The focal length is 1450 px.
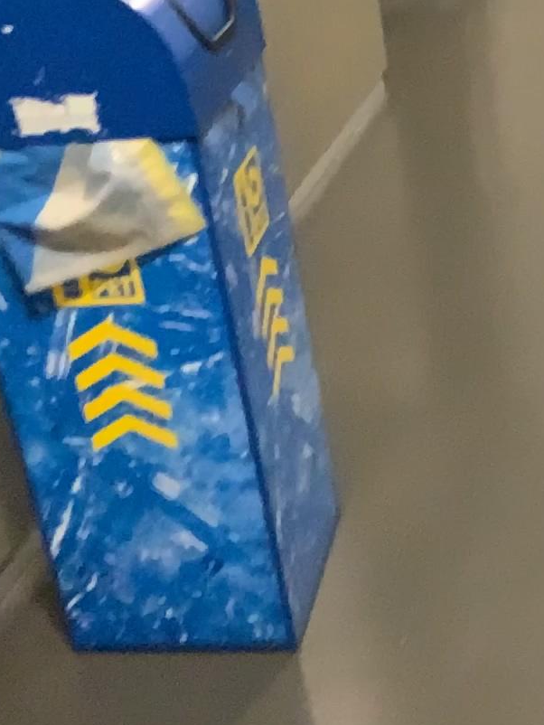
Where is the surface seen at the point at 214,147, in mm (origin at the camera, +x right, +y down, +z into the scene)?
(-76, -285, 1939)

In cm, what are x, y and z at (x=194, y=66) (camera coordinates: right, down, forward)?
(-10, -39, 191)

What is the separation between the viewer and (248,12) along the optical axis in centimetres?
201

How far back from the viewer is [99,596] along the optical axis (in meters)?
2.30

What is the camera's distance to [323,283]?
3288mm

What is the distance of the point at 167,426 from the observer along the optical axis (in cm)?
211

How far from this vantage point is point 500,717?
6.64ft

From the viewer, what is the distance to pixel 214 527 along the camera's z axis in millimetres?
2178

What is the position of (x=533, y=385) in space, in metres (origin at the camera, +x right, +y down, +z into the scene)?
(0.50, 0.04, 2.76)

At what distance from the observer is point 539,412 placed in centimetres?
268

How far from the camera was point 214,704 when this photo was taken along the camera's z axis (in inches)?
85.4

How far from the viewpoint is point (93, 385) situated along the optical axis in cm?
210
